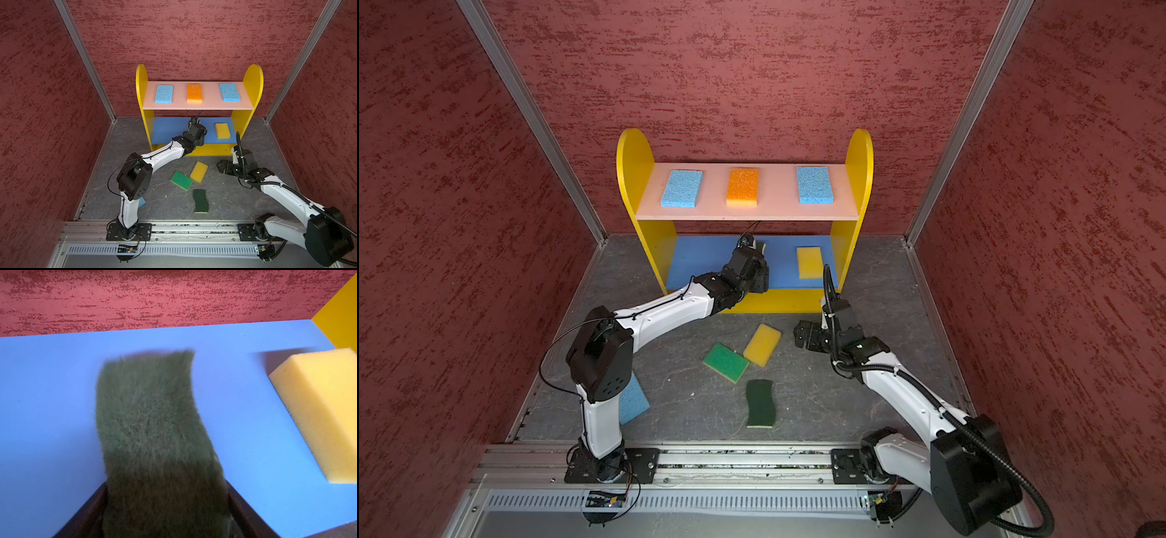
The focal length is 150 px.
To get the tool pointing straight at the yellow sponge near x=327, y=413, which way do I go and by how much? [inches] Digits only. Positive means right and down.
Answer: (4.9, -1.2)
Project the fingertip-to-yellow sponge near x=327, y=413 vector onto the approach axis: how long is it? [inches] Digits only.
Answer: 1.4
